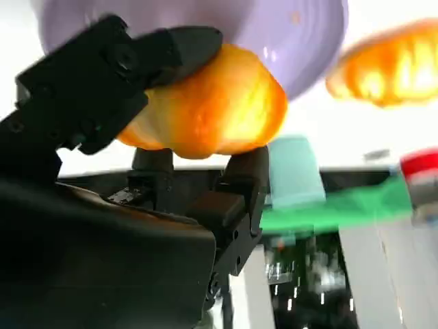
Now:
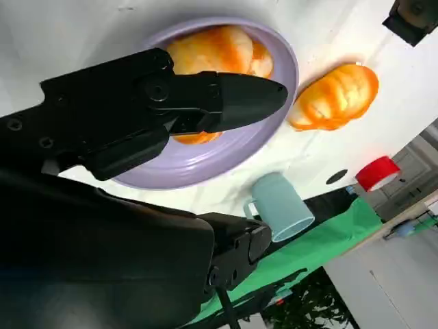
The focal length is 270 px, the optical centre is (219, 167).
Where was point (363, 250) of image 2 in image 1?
[384, 224]
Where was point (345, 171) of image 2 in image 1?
[387, 151]
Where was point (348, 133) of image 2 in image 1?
[406, 113]
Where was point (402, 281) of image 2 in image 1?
[411, 263]
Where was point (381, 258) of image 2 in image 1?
[400, 236]
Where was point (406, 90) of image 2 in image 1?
out of view
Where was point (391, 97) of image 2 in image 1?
out of view
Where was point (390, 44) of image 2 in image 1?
out of view
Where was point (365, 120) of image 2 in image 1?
[437, 103]
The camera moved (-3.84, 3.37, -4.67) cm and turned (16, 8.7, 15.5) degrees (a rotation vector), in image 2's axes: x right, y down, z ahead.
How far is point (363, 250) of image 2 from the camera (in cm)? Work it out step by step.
Same point in image 1: (384, 224)
Lens distortion: small
Without the rotation = (384, 224) rotated by (-16, -8.7, -15.5) degrees = (361, 258)
Shift in y = 258 − 250 = 8 px, too small to triangulate
Depth ≈ 224.8 cm
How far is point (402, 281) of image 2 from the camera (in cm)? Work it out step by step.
Same point in image 1: (411, 263)
Lens distortion: small
Without the rotation = (411, 263) rotated by (-16, -8.7, -15.5) degrees = (401, 289)
Shift in y = 289 − 281 = 8 px, too small to triangulate
Depth ≈ 215.6 cm
